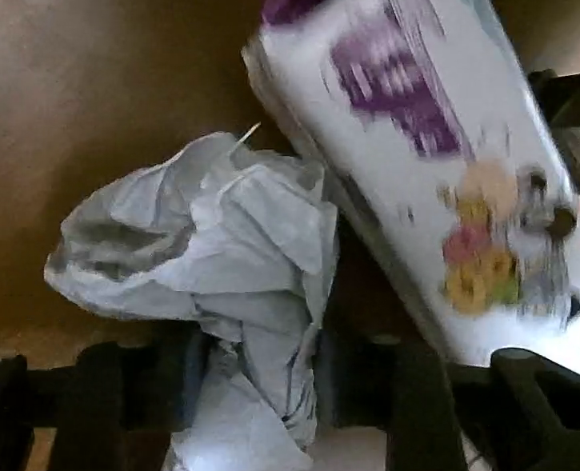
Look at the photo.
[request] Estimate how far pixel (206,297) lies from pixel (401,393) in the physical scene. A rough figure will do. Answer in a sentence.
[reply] Measured point to point, pixel (401,393) and pixel (206,297) are 50 mm apart.
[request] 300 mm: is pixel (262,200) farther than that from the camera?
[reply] No
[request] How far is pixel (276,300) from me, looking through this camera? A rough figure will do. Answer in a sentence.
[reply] Pixel (276,300) lies at roughly 127 mm from the camera.
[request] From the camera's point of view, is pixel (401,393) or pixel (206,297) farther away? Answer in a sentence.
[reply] Of pixel (206,297) and pixel (401,393), the camera is farther from pixel (206,297).
